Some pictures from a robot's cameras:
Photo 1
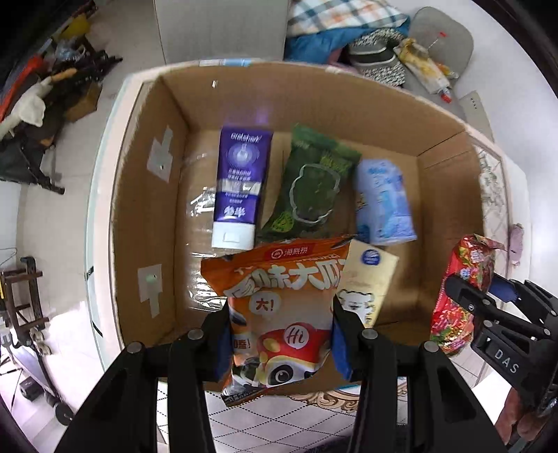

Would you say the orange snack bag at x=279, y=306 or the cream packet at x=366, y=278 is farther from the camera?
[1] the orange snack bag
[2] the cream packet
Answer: 2
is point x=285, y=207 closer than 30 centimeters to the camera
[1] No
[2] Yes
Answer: 2
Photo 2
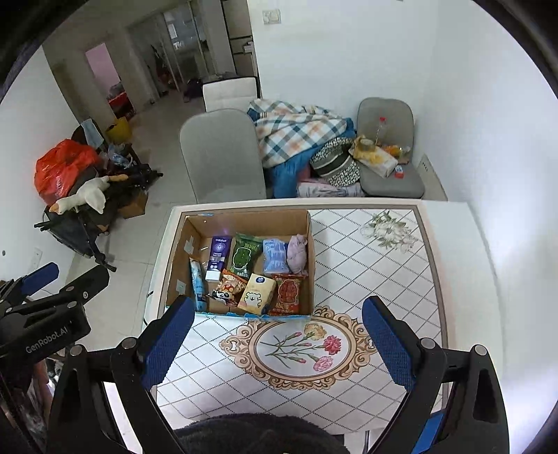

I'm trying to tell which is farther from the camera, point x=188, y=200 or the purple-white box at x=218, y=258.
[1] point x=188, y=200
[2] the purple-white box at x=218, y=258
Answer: 1
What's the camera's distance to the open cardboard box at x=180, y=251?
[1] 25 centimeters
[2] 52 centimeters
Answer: 2
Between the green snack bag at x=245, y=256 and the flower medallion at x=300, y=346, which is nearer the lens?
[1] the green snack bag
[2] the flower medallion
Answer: 2
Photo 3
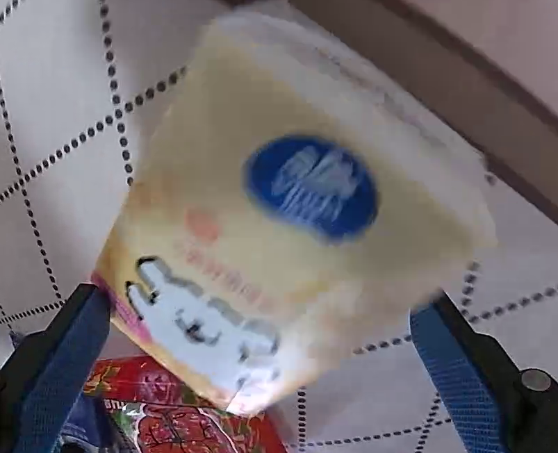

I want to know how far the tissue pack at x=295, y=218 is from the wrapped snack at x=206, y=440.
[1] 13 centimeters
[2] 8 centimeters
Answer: 1
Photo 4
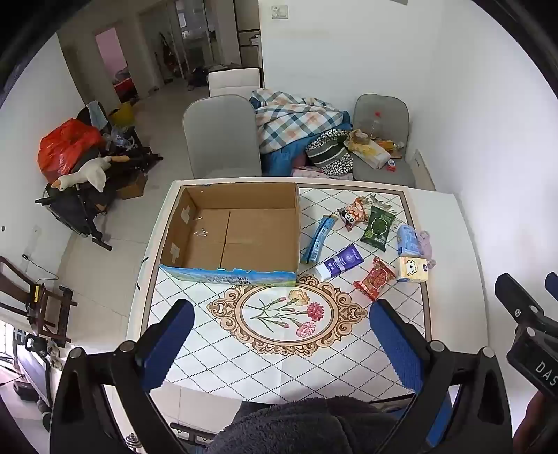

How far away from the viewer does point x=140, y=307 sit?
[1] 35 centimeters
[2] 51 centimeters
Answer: 2
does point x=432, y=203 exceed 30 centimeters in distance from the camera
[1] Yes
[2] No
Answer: 1
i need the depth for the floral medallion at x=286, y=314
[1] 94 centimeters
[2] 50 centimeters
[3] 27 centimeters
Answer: 2
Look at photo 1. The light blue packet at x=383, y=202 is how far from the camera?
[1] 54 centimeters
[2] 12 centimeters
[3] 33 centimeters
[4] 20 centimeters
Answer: 4
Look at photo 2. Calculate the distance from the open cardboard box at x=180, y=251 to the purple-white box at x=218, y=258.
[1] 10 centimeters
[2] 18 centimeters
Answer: 1
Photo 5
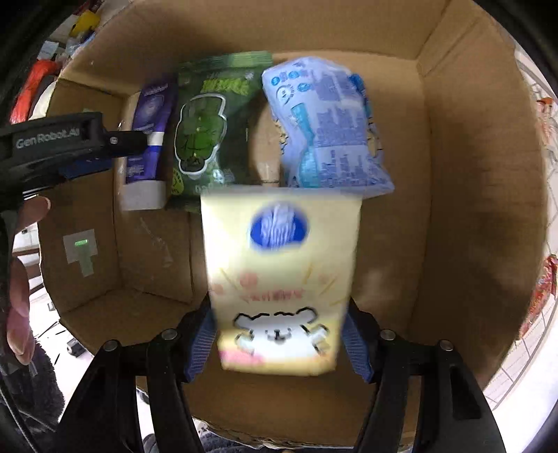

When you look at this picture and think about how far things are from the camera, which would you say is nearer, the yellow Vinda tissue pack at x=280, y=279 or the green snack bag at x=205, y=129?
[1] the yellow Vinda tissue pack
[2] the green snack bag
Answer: 1
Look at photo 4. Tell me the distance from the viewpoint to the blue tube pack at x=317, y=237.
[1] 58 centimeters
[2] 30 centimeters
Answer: 1
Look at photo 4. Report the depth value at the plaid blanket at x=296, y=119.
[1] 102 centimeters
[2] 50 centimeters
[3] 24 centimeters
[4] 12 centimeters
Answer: 1
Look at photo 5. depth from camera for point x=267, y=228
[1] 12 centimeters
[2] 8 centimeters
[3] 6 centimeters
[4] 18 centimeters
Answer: 2
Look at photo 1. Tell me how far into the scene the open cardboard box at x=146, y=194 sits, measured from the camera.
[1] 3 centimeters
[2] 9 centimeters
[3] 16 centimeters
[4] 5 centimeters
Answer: 3
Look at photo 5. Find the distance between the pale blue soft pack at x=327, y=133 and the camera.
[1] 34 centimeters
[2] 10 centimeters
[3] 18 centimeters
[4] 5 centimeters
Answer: 2
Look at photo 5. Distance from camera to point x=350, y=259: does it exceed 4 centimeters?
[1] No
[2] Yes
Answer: 2
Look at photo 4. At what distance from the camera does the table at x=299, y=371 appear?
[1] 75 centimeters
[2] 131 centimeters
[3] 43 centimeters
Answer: 3
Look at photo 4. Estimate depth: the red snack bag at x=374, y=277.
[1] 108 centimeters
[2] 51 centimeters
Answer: 2
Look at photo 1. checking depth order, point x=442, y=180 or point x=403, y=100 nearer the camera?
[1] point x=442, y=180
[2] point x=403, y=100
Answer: 2
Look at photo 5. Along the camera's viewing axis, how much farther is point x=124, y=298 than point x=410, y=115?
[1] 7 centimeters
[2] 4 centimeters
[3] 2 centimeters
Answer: 1
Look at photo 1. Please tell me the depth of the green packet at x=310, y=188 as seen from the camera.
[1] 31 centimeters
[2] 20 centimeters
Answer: 2
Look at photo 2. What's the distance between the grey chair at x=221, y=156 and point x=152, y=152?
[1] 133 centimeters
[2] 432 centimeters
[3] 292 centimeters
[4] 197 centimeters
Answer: 4
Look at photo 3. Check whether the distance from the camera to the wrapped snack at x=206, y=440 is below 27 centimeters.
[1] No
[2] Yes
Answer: 2
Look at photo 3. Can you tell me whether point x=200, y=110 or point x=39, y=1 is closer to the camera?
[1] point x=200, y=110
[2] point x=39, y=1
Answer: 1
